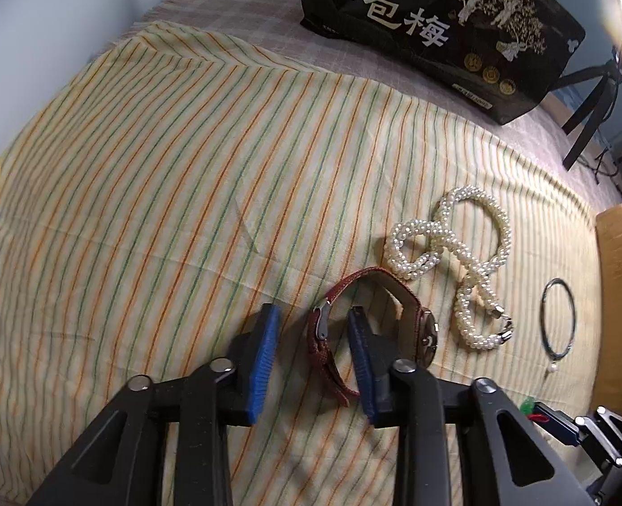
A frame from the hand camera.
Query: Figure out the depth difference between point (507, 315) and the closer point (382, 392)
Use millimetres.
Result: Approx. 80 mm
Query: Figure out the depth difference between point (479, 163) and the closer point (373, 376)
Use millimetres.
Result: Approx. 101 mm
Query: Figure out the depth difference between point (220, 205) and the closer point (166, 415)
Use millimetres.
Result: Approx. 68 mm
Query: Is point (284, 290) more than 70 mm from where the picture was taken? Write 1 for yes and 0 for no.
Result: 1
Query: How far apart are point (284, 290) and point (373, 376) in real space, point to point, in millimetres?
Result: Approx. 63 mm
